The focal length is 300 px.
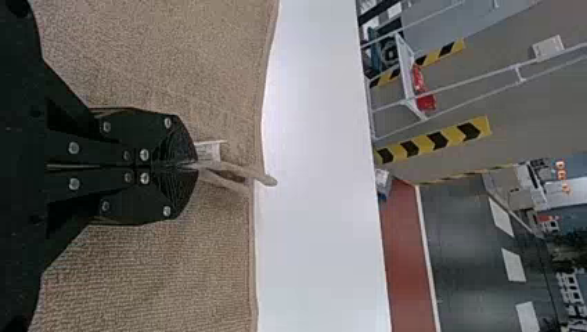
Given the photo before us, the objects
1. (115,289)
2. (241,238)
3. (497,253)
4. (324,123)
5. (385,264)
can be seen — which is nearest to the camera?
(115,289)

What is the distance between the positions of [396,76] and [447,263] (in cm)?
209.9

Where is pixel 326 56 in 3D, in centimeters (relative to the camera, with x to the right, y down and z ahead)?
(4.0, -15.7, 43.2)

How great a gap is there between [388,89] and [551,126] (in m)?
1.04

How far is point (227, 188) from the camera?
0.763 feet

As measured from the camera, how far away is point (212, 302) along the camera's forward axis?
0.20 meters

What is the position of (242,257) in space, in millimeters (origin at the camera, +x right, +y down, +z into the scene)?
(-42, 72, 230)

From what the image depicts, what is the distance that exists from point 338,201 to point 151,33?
251mm

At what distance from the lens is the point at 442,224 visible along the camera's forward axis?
3335 millimetres

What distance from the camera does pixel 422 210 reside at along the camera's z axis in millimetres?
3037

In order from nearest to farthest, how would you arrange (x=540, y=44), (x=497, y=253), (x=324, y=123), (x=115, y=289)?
(x=115, y=289) → (x=324, y=123) → (x=540, y=44) → (x=497, y=253)

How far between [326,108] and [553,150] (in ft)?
7.82

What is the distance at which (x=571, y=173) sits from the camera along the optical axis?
9909 mm

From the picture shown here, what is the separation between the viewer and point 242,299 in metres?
0.22

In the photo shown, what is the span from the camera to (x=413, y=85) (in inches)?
74.85

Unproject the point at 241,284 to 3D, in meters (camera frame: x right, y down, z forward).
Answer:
(-0.042, 0.089, 0.223)

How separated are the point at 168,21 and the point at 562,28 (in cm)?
222.0

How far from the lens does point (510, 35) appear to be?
1.83 metres

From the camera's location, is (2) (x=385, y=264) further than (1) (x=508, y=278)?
No

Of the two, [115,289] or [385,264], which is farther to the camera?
[385,264]

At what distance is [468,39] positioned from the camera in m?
2.00

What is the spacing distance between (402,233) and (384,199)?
62.0cm

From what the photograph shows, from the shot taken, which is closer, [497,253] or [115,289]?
[115,289]
